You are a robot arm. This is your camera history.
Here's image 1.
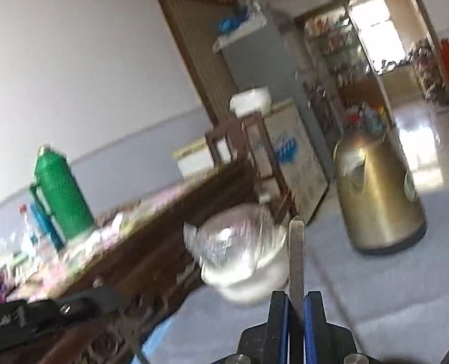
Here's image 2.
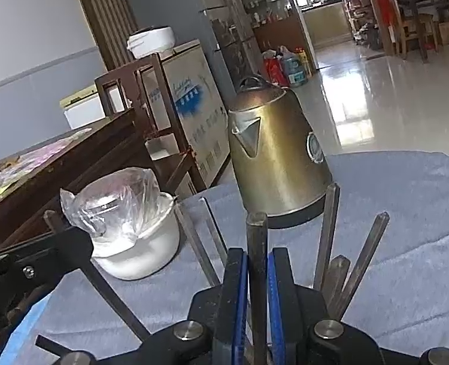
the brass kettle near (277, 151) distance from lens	21.1 inches
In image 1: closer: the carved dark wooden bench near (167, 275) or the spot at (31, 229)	The carved dark wooden bench near (167, 275)
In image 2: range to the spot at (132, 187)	22.1 inches
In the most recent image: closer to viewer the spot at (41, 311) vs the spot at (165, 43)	The spot at (41, 311)
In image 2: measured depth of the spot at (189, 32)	108.8 inches
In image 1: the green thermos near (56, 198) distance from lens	35.6 inches
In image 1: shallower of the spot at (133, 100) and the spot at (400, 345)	The spot at (400, 345)
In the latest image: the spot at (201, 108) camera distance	94.0 inches
